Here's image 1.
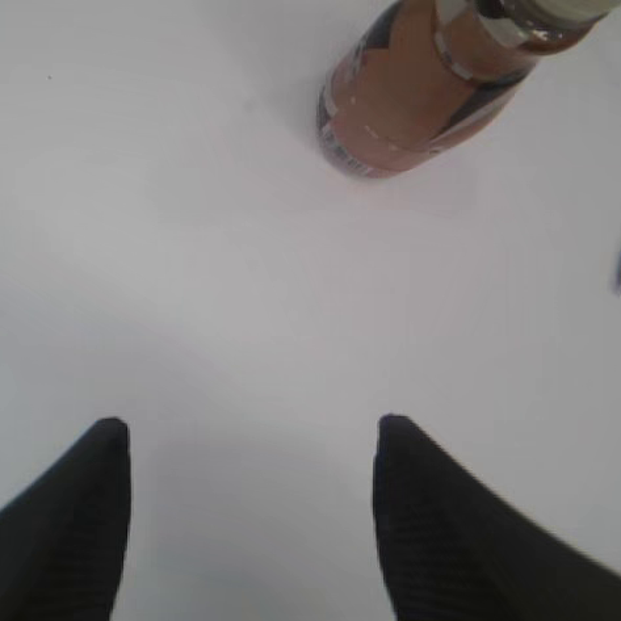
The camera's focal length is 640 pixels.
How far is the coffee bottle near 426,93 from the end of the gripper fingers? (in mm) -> 147
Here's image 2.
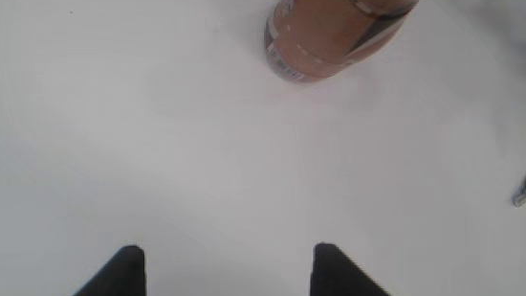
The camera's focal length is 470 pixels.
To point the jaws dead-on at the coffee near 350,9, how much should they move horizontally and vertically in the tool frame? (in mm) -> 54 to the right; 58 up
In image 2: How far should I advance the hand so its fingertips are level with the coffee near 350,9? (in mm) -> 117
